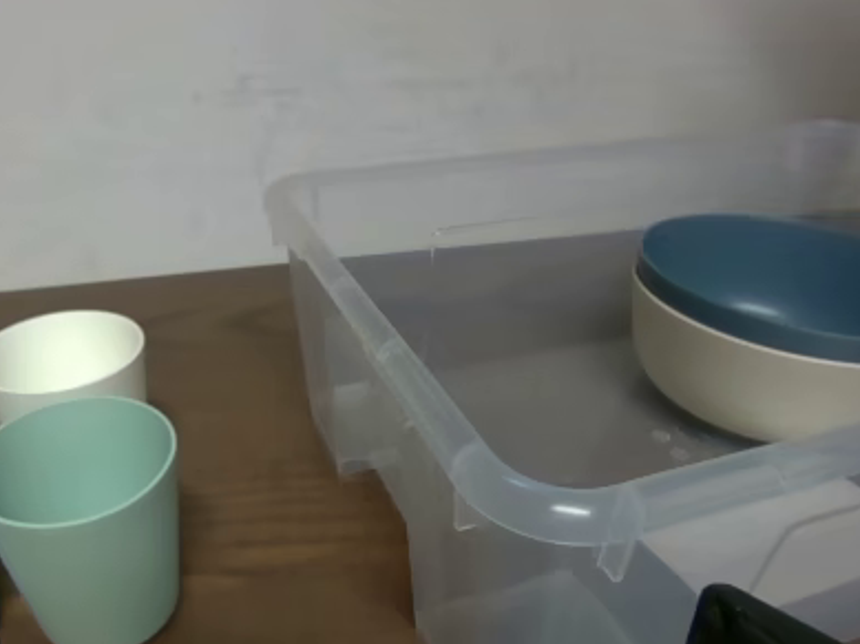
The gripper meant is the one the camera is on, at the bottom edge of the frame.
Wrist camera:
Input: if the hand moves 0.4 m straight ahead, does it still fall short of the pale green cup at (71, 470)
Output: No.
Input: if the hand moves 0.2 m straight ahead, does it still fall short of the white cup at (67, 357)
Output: Yes.
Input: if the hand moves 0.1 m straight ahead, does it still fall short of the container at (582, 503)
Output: No.
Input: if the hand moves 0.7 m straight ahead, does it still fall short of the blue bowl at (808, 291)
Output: No.
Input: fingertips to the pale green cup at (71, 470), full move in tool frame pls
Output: Left: 11.0 cm / down: 10.1 cm / forward: 18.7 cm.
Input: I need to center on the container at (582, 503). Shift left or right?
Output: Right.
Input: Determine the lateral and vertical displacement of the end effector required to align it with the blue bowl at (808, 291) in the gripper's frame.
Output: Right: 28.6 cm / down: 7.1 cm.
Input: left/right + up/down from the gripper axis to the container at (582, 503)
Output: Right: 5.8 cm / down: 2.6 cm.
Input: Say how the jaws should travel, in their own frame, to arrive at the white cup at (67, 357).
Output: Left: 13.3 cm / down: 8.1 cm / forward: 26.0 cm.
